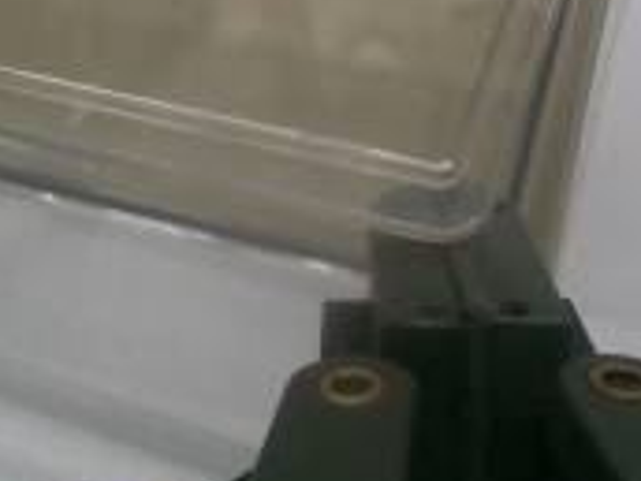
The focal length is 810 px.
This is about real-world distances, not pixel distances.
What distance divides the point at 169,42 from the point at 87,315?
0.10m

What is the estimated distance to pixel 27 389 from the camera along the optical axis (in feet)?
0.69

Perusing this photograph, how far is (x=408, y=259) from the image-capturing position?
10.6 centimetres

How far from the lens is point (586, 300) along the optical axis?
203 millimetres

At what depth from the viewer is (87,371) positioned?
8.28 inches

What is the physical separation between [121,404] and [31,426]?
0.02 m

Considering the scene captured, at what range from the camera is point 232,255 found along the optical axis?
223 mm

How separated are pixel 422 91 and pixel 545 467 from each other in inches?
6.75

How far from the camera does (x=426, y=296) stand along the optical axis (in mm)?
92

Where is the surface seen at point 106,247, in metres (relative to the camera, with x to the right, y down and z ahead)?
(-0.060, 0.002, 0.231)

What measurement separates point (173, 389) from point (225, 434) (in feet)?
0.06

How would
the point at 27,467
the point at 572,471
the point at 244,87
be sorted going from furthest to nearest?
the point at 244,87, the point at 27,467, the point at 572,471

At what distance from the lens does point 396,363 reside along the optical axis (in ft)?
0.28

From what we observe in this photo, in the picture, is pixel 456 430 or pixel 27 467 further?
pixel 27 467

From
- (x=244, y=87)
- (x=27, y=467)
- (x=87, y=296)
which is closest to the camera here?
(x=27, y=467)

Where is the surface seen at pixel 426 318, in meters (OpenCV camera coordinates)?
(0.012, 0.008, 0.088)

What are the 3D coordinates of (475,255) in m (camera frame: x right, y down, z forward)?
(0.020, 0.002, 0.105)

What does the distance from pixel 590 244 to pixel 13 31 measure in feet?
0.66

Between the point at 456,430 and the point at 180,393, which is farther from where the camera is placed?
the point at 180,393

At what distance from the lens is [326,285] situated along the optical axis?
0.21 metres

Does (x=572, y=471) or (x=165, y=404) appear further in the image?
(x=165, y=404)

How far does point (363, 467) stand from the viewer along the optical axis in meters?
0.06

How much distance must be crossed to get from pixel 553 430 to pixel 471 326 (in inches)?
0.59
